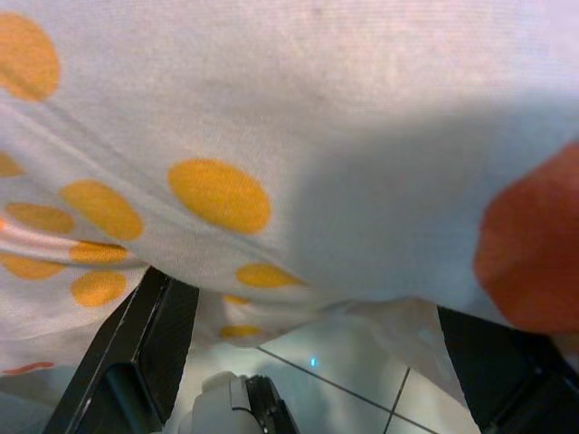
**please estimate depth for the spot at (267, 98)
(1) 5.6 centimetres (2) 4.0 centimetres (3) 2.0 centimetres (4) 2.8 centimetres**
1

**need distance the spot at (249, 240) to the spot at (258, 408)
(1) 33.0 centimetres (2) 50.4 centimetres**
1

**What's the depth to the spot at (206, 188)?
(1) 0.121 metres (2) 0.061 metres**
2

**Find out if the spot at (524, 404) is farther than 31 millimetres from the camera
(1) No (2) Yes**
2

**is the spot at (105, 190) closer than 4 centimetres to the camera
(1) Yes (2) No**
2

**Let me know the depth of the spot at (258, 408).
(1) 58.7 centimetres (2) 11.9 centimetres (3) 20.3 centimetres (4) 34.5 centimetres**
4

